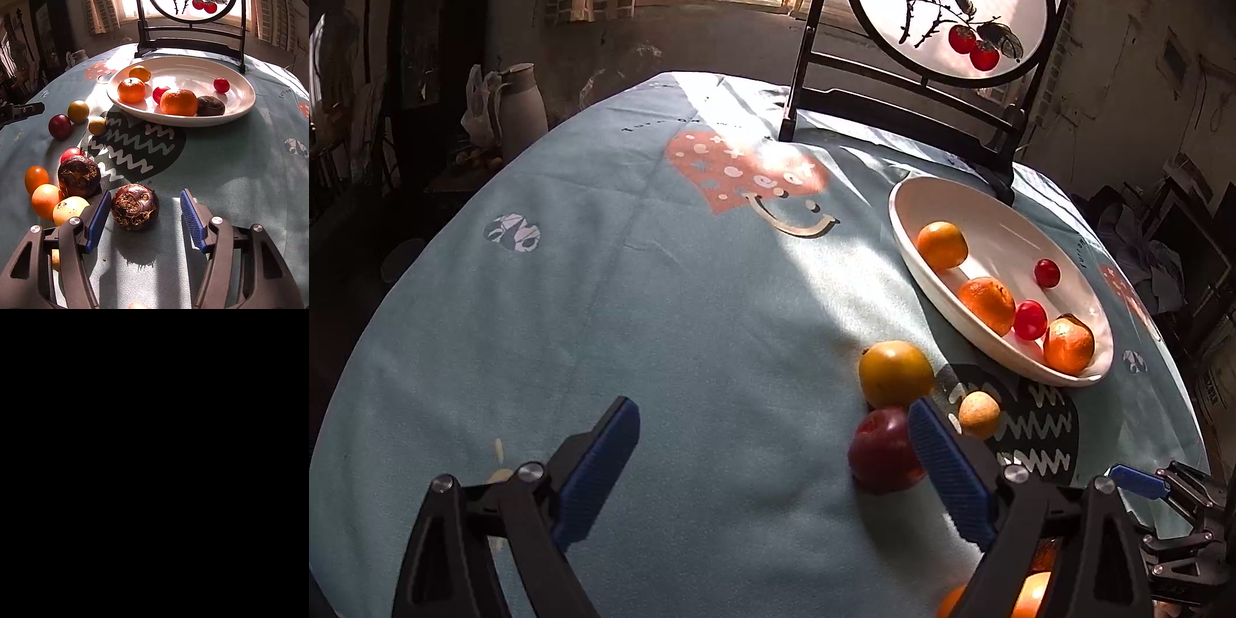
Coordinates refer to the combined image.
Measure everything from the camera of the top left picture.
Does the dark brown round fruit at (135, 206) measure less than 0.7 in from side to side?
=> no
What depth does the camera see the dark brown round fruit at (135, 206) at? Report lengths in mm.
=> 112
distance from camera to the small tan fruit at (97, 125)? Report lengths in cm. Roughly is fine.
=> 19
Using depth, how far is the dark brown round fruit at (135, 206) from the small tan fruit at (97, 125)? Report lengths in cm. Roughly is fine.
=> 12
